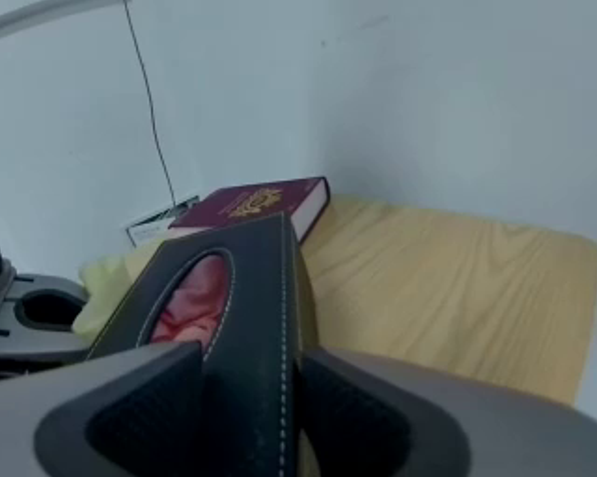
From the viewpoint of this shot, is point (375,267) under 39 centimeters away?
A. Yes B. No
A
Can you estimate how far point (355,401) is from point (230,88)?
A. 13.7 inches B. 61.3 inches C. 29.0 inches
C
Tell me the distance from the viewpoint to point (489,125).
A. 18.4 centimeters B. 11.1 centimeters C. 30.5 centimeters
C
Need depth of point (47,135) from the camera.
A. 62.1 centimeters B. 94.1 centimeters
A
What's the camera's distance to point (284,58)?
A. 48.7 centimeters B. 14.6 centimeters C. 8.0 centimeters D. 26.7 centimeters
A
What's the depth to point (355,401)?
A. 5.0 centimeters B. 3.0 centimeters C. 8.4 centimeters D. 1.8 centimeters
C
